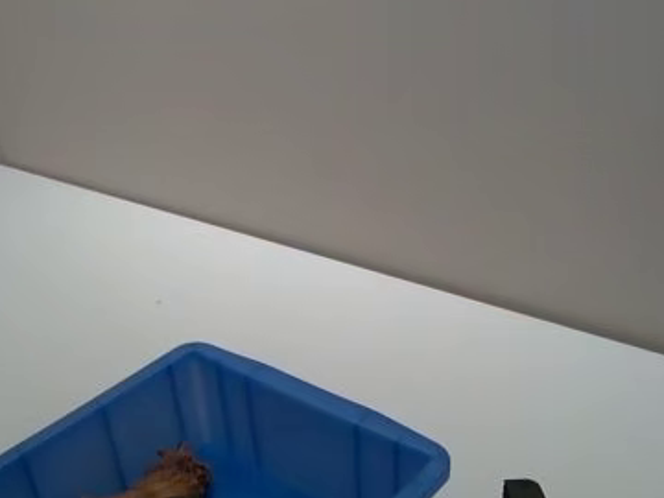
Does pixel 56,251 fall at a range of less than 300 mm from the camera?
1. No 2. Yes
1.
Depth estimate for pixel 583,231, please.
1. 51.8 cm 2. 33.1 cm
1.
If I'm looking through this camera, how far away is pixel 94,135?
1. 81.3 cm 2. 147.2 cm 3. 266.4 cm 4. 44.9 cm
1.
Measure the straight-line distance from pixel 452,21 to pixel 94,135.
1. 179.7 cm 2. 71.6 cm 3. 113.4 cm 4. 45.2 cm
4.
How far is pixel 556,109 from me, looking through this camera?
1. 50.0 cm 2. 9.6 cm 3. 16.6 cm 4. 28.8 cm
1.
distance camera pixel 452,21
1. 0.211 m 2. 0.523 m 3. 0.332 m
2.
